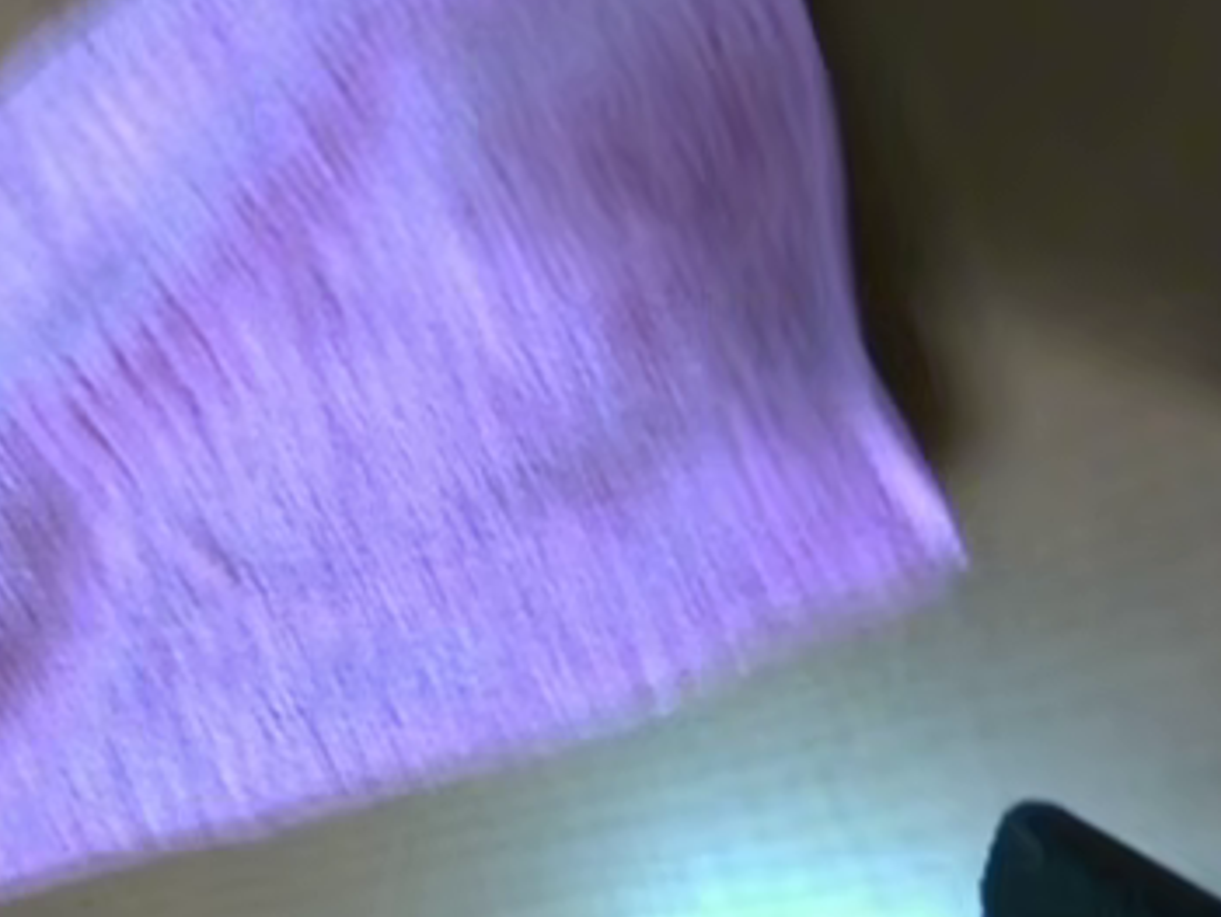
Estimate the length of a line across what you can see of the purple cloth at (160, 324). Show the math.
Actual size ≈ 17.2 cm
Edges: (70, 13), (303, 817)
Size in pixels = √((303 - 70)² + (817 - 13)²) = 837 px
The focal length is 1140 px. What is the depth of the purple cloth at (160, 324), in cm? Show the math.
Depth = focal length × actual size / size in pixels = 1140 × 17.2 / 837 = 23.4 cm
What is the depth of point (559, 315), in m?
0.191
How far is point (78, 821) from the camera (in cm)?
25.1
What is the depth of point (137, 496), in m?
0.238
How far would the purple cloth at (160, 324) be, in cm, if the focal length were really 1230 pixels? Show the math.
Depth = focal length × actual size / size in pixels = 1230 × 17.2 / 837 = 25.3 cm
